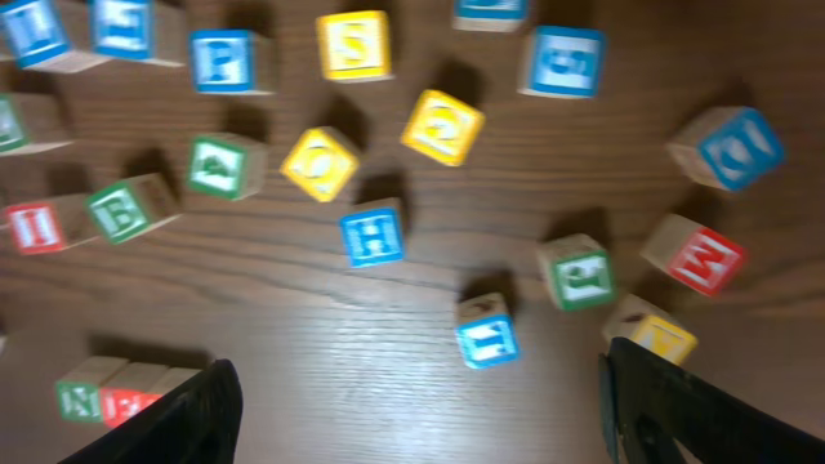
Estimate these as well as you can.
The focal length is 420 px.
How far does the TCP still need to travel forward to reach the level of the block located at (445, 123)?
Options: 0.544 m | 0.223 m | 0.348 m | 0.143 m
0.143 m

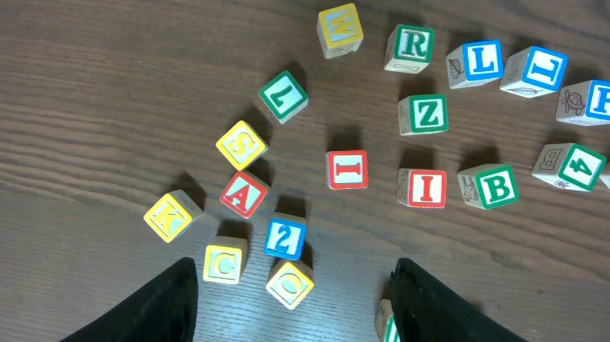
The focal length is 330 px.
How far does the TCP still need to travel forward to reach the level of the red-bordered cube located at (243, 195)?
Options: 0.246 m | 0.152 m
0.152 m

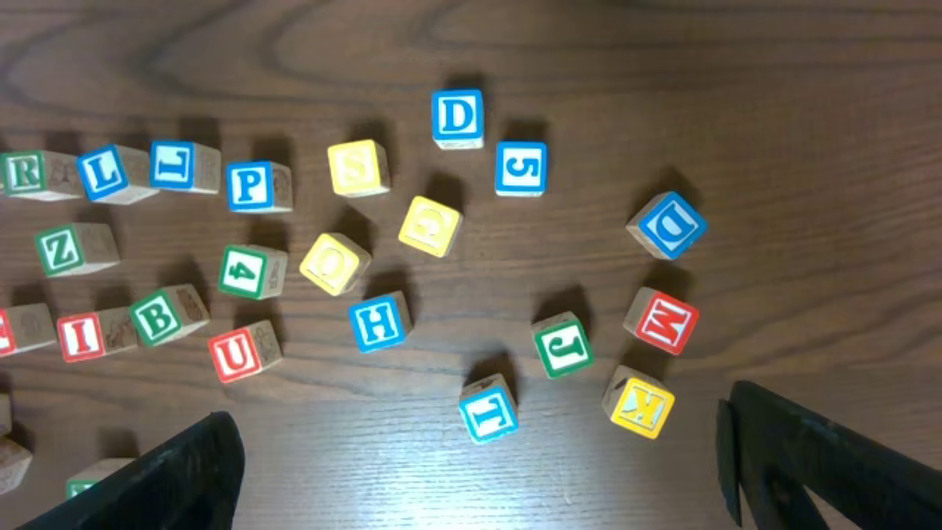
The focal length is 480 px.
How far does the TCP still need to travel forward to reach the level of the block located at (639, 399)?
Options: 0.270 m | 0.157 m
0.157 m

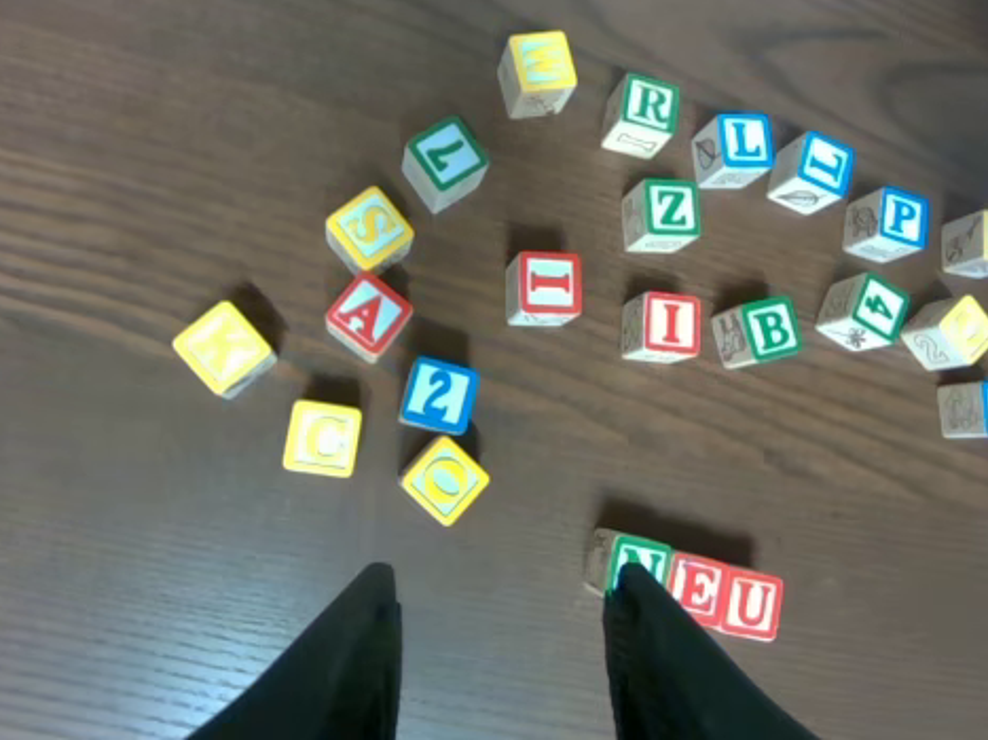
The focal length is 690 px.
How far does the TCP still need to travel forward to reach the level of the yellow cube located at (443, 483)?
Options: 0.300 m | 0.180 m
0.180 m

